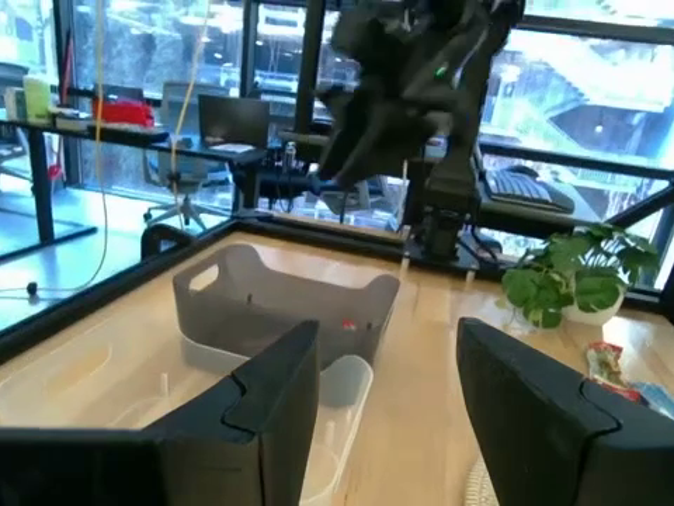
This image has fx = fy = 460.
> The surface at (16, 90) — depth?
I'd say 219.3 centimeters.
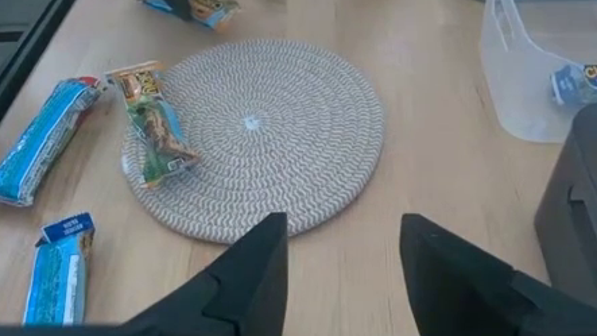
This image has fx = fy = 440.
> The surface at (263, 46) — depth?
I'd say 38.7 centimeters.
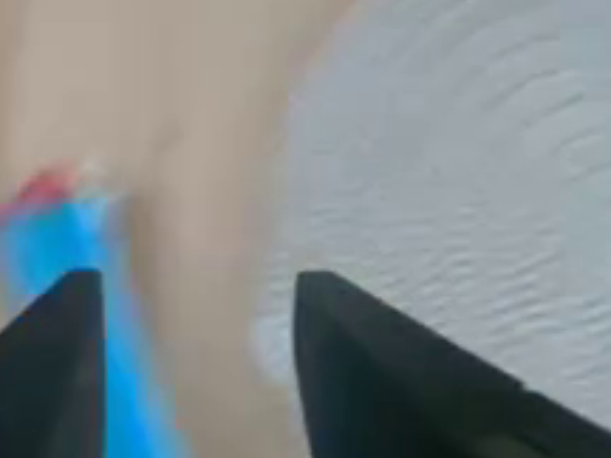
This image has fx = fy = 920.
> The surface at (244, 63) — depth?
I'd say 25.6 centimeters.
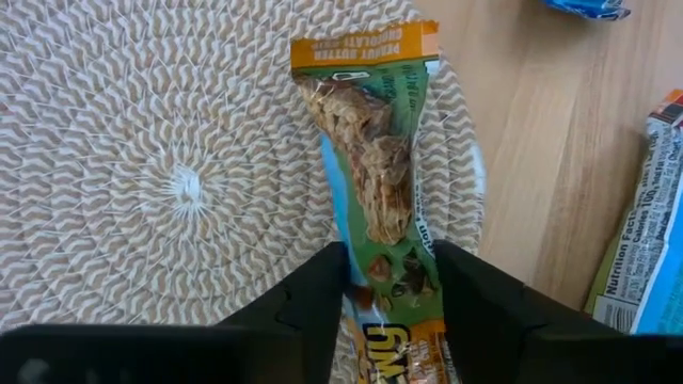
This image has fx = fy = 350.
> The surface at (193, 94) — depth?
I'd say 11.1 centimeters.
